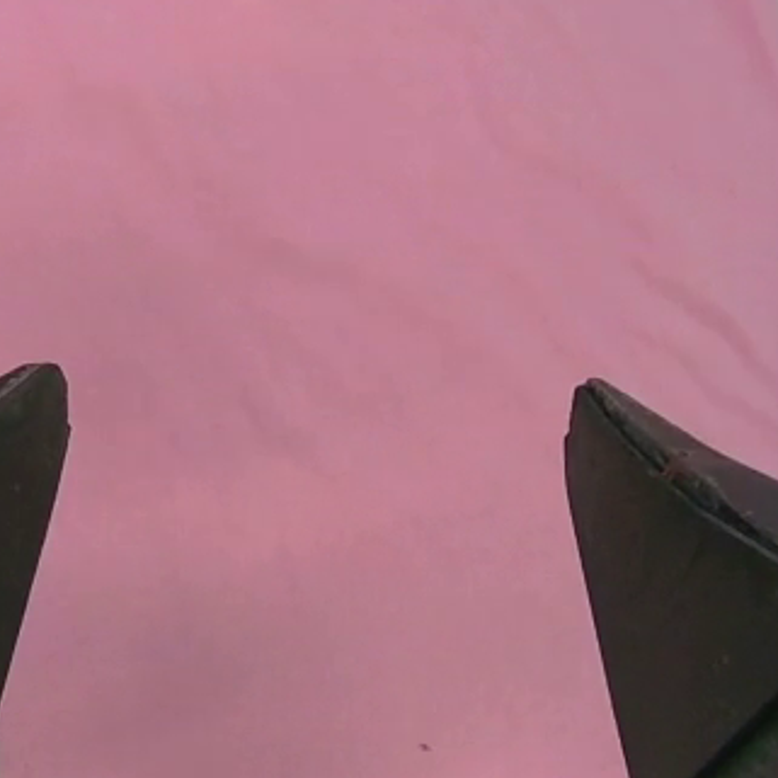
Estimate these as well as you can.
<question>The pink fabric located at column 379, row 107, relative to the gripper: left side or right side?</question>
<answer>right</answer>
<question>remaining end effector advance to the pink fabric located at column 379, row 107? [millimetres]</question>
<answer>238 millimetres</answer>
